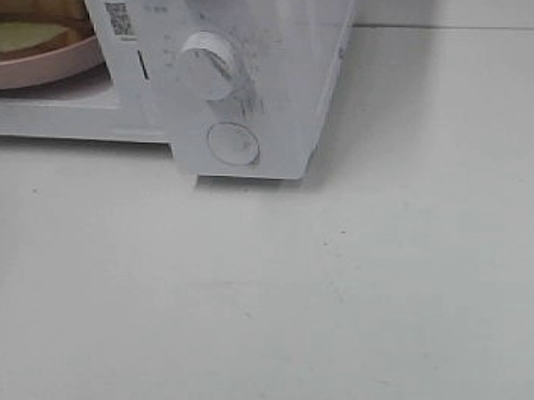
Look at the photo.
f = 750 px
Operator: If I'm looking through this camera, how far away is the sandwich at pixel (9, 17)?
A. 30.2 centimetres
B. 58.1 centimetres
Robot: B. 58.1 centimetres
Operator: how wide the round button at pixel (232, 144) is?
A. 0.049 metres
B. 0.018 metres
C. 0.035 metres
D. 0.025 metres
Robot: C. 0.035 metres
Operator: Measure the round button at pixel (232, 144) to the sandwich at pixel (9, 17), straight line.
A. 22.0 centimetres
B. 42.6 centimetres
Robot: A. 22.0 centimetres
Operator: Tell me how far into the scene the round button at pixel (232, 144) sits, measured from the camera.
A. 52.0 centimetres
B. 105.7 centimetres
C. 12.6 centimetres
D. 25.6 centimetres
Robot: A. 52.0 centimetres
